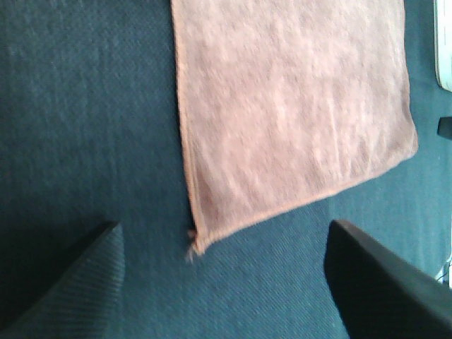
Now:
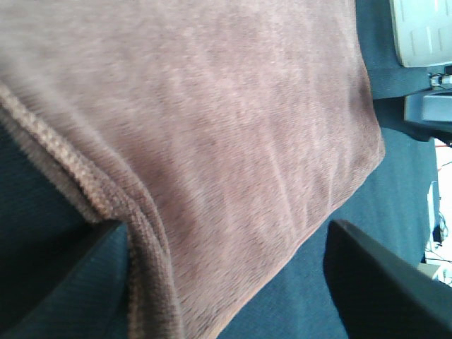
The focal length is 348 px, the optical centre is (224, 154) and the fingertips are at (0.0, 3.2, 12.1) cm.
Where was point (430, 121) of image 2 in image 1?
out of view
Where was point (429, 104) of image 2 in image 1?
out of view
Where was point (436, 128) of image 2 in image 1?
out of view
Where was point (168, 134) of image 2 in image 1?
[270, 60]
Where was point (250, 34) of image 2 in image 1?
[327, 12]
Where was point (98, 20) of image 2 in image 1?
out of view
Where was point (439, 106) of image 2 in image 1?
out of view
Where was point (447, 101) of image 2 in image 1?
out of view
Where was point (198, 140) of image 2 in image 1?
[286, 73]
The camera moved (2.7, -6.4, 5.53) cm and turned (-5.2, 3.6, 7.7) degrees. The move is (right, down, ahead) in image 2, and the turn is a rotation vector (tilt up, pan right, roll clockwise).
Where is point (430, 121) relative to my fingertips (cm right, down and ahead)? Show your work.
Match in image 1: out of view, so can't triangulate
Estimated depth ≈ 27.9 cm
Right of the camera ≈ 16.3 cm
Down from the camera ≈ -2.6 cm
Offset = (right, down, depth) - fingertips = (16.3, -2.6, 27.9) - (0.0, 3.2, 12.1) = (16.3, -5.8, 15.8) cm
Is that point where the fingertips would close? no
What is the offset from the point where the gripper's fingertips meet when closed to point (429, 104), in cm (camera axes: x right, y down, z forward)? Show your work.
Match in image 1: out of view, so can't triangulate
Estimated depth ≈ 27.8 cm
Right of the camera ≈ 16.2 cm
Down from the camera ≈ -3.9 cm
Offset = (right, down, depth) - fingertips = (16.2, -3.9, 27.8) - (0.0, 3.2, 12.1) = (16.2, -7.1, 15.7) cm
Is that point where the fingertips would close? no
